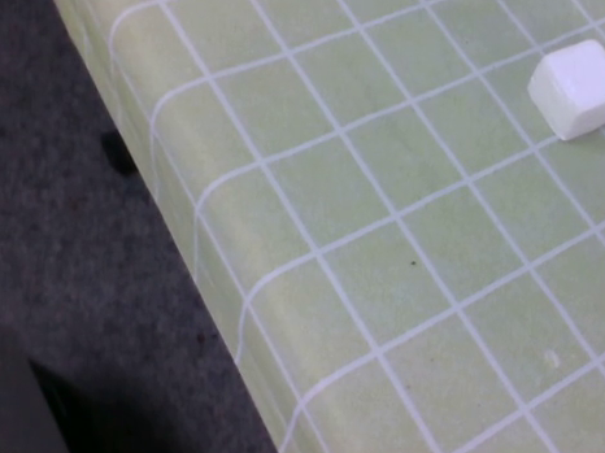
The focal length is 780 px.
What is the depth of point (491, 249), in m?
0.350
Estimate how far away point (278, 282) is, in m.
0.321
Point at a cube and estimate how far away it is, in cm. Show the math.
Pixel: (579, 88)
Edge pixels: (553, 52), (603, 125)
Size in the image = sqrt((603 - 553)^2 + (125 - 52)^2) = 88 px
Physical size: about 4.4 cm
Distance = focal length * physical size / size in the image = 780 * 4.4 / 88 = 39.0 cm
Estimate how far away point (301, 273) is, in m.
0.325
